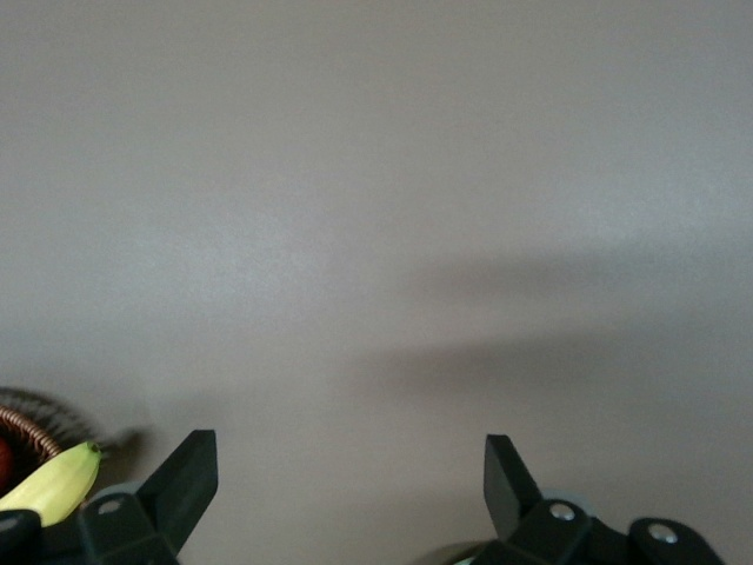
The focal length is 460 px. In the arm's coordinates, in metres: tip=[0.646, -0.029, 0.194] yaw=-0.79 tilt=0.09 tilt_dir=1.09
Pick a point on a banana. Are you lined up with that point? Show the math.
Banana: pixel (59, 485)
Where the gripper would land: (374, 366)
Error right in the image ≈ -0.213 m
Error up in the image ≈ -0.067 m
Image right, in the arm's axes = (cos(yaw), sin(yaw)) = (cos(-0.79), sin(-0.79)) = (0.704, -0.710)
Image up, in the arm's axes = (-sin(yaw), cos(yaw)) = (0.710, 0.704)
Move = error right · image right + error up · image up = -0.213 · (0.704, -0.710) + (-0.067) · (0.710, 0.704) = (-0.198, 0.104) m
New position = tip + move = (0.646, -0.029) + (-0.198, 0.104) = (0.448, 0.075) m
Distance to move = √((-0.198)² + 0.104²) = 0.224 m
Lined up (within 0.02 m)? 0.224 ≥ 0.02, so no
